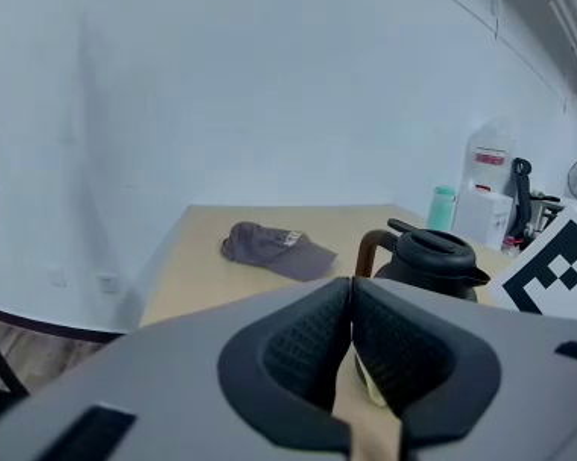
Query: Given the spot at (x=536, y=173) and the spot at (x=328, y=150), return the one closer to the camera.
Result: The spot at (x=328, y=150)
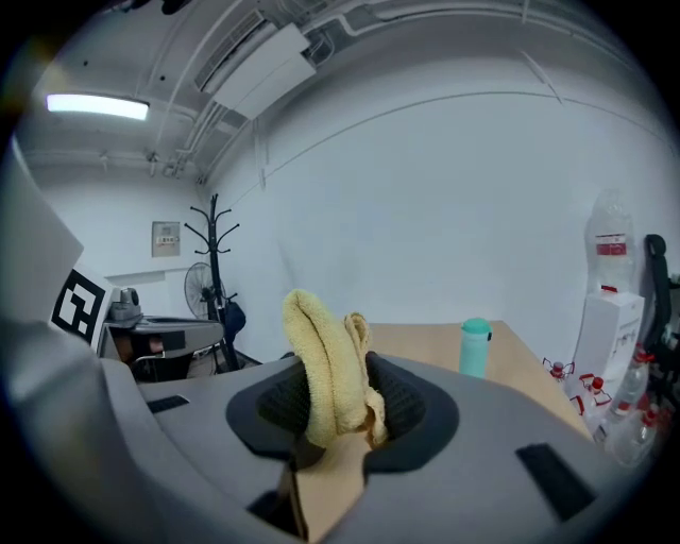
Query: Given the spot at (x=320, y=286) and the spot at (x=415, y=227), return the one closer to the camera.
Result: The spot at (x=415, y=227)
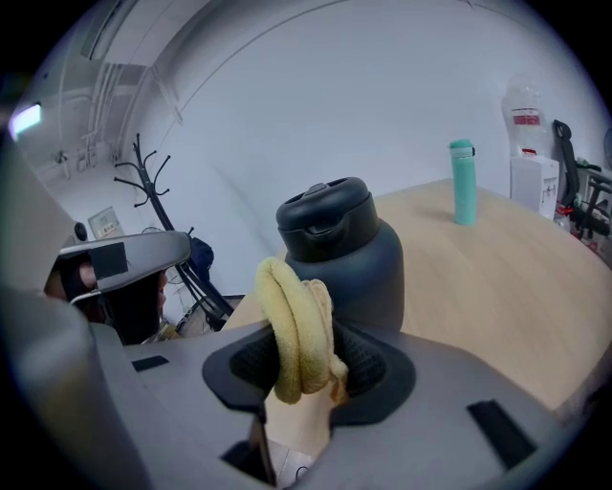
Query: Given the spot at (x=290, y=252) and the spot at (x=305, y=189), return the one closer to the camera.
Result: The spot at (x=290, y=252)
